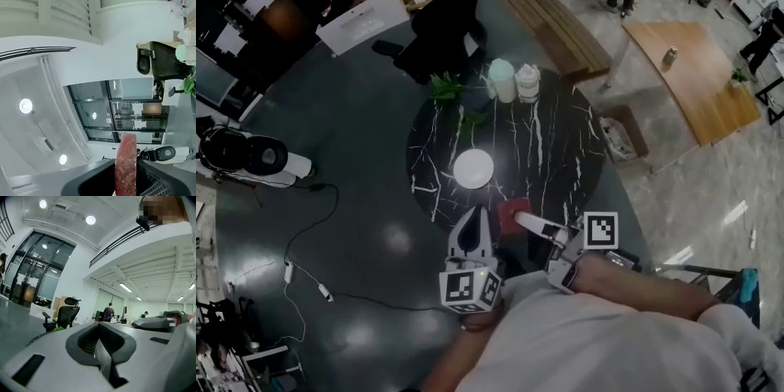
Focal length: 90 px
Operator: Which of the point at (123, 164) and the point at (111, 66) is at the greater distance from the camera?
Robot: point at (111, 66)
Operator: How far away does the point at (159, 137) sit from the point where this was shot in m? Roughly is fine. Just the number.
Robot: 3.7
Operator: Would you say the point at (123, 80) lies more than 1.4 m from where the camera is?
Robot: Yes
